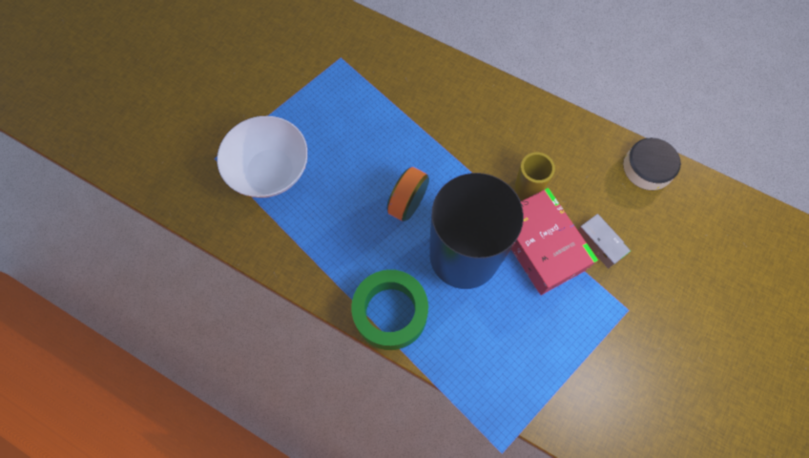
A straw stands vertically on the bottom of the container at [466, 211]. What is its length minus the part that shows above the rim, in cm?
17.6 cm
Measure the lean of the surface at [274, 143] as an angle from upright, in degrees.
43°
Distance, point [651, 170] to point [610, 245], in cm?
15.3 cm
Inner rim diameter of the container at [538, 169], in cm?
4.5 cm
